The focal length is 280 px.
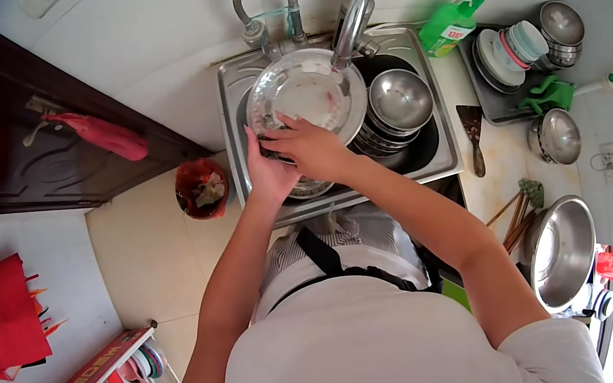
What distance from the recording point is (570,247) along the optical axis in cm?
60.4

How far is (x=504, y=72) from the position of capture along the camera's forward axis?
598 millimetres

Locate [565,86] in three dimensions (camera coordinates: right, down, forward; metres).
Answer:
(0.816, -0.374, 0.546)

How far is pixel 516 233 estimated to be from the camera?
63.3 cm

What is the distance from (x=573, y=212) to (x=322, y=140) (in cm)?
85.6

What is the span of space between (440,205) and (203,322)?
0.358 m

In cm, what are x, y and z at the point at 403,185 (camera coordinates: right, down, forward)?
(12.7, -0.9, 34.7)

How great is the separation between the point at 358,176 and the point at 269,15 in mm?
387

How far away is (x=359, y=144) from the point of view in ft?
2.270

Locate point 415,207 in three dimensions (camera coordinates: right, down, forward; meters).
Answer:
(0.142, 0.020, 0.339)

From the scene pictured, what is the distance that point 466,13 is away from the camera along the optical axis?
0.442 meters

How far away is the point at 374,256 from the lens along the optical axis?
38.8cm

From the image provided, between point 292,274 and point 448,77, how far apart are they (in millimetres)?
652

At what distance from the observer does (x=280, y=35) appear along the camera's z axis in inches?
21.85

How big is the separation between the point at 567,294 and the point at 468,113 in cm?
68.5

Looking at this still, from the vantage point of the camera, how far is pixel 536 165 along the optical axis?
655mm

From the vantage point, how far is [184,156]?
130.2cm

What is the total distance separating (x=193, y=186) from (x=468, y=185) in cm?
117.9
